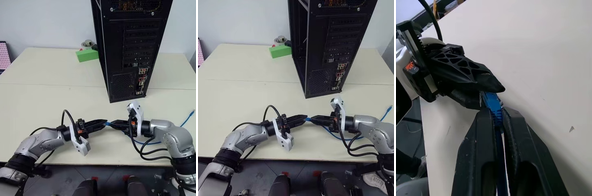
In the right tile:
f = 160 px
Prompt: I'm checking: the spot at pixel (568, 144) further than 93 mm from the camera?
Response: yep

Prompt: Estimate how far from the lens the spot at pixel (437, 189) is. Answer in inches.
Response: 6.5 in

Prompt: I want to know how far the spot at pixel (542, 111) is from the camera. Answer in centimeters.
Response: 17.5 cm

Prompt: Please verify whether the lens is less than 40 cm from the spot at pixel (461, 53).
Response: yep

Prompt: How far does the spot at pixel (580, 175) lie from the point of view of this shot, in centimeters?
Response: 12.5 cm

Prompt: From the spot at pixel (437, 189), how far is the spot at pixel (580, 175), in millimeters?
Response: 137 mm

